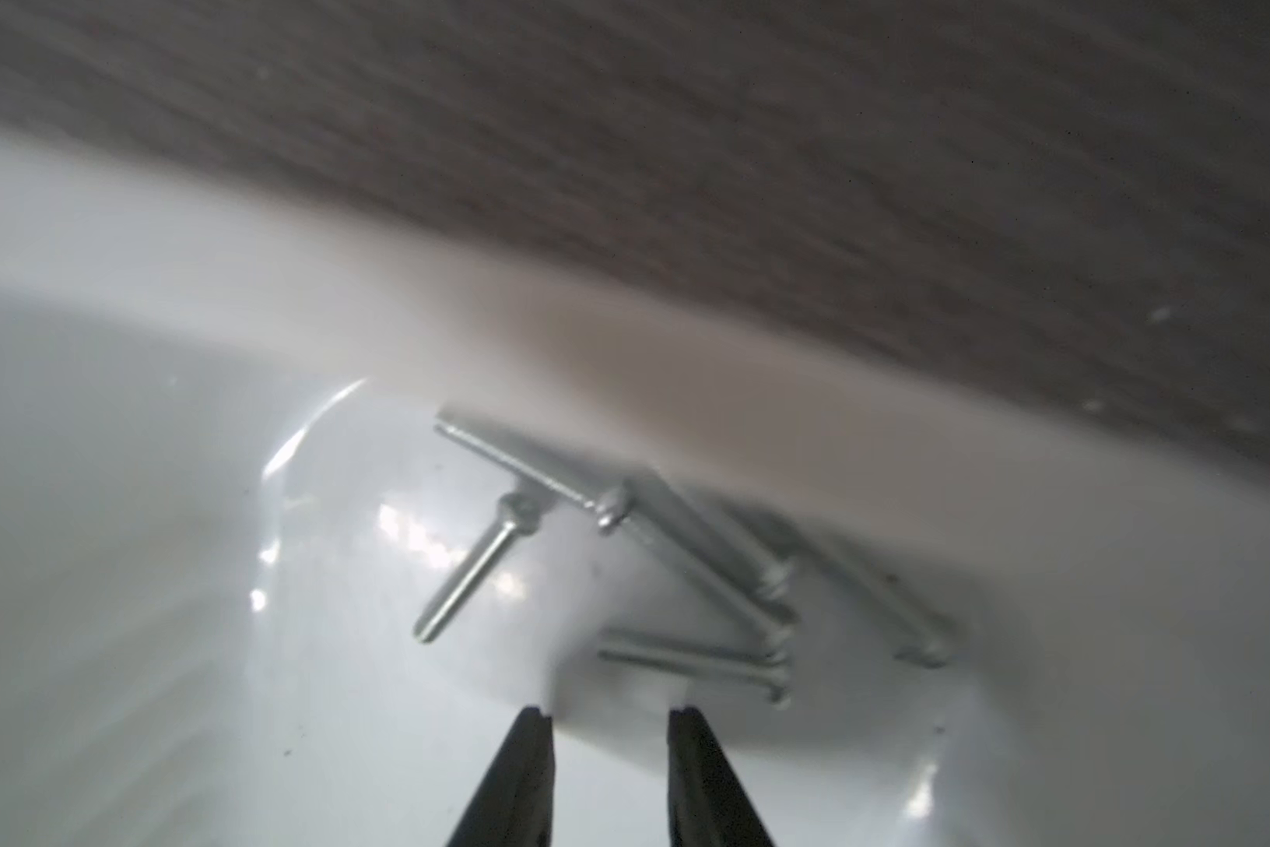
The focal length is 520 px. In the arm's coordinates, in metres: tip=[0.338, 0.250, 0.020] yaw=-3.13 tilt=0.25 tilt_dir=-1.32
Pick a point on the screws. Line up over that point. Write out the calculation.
Screws: at (680, 560)
Going straight down, the gripper lands at: (626, 713)
Offset right in the image ~ 0.009 m
Offset up in the image ~ 0.031 m
Image right, in the arm's axes = (cos(yaw), sin(yaw)) = (cos(-3.13), sin(-3.13)) = (-1.000, -0.012)
Image up, in the arm's axes = (-sin(yaw), cos(yaw)) = (0.012, -1.000)
Move = offset right * image right + offset up * image up = 0.009 * (-1.000, -0.012) + 0.031 * (0.012, -1.000) = (-0.009, -0.031) m
New position = tip + move = (0.338, 0.250) + (-0.009, -0.031) = (0.329, 0.219) m
Length of the move = sqrt((-0.009)**2 + (-0.031)**2) = 0.032 m
Lined up before the move (within 0.02 m)? 0.032 >= 0.02, so no
